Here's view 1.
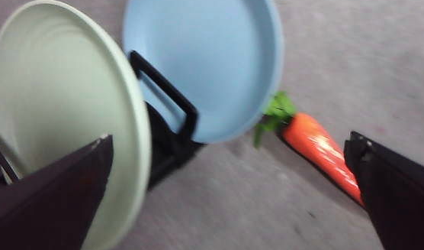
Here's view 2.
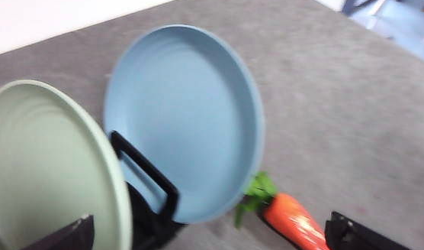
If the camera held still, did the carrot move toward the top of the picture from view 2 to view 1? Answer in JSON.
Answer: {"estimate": "yes"}
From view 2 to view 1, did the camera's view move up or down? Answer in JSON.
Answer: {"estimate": "down"}
